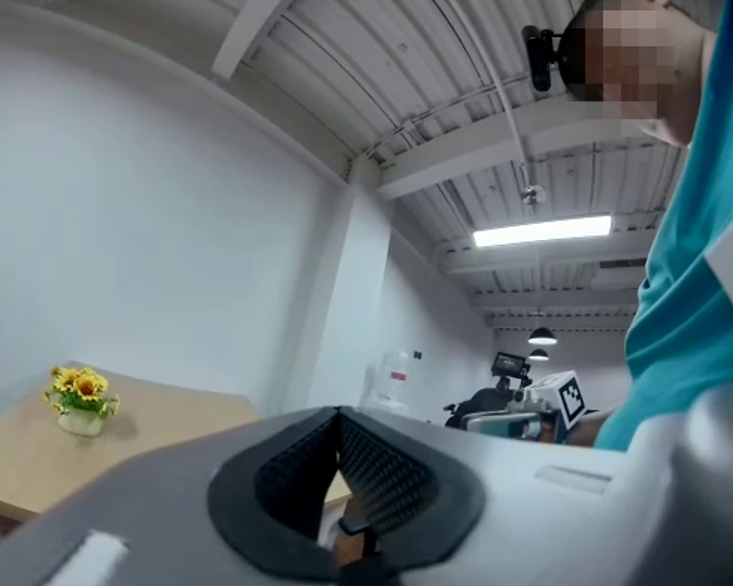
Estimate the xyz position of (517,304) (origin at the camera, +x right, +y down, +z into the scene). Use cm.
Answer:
(294.8, 21.2, 412.9)

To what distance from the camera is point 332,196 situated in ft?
6.018

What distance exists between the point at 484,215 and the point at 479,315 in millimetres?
3372

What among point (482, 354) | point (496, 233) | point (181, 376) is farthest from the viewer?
point (482, 354)

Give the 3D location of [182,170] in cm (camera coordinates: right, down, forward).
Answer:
(-100.1, -71.6, 92.9)

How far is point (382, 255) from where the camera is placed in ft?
6.442

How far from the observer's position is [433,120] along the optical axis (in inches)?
60.04

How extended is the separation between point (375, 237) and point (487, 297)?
3615 mm

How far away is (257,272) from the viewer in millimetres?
1299

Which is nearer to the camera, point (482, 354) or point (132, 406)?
point (132, 406)

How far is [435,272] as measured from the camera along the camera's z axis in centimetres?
320.0

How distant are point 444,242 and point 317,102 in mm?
2380

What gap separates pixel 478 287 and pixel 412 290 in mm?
2333

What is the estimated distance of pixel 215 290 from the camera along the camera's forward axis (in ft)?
3.577

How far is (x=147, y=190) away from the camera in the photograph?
784mm

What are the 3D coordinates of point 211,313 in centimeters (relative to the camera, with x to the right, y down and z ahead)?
(-85.6, 11.4, 106.5)

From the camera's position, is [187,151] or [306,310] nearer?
[187,151]

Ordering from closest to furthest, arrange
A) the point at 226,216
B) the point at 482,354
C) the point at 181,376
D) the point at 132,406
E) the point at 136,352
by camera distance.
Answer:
the point at 132,406 → the point at 136,352 → the point at 181,376 → the point at 226,216 → the point at 482,354

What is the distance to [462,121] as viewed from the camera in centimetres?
149.7

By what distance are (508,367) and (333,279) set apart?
114.0 cm

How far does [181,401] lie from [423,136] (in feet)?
7.933

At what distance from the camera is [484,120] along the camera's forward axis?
1412 mm

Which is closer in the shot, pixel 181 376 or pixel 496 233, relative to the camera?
pixel 181 376
